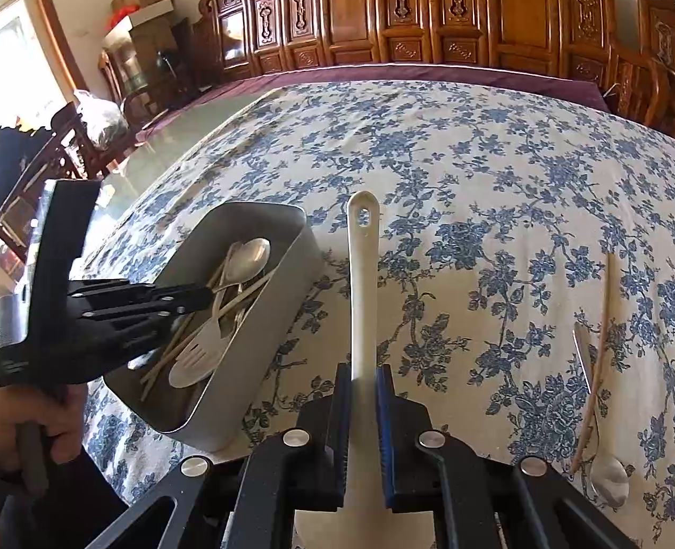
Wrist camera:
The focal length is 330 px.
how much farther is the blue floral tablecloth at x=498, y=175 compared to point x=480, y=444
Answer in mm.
155

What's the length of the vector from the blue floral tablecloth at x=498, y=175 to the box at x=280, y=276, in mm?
266

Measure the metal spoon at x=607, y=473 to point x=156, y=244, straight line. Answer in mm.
539

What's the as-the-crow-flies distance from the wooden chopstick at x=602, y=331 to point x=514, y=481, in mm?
207

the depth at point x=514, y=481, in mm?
60

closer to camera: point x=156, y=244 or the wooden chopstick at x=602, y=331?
wooden chopstick at x=602, y=331

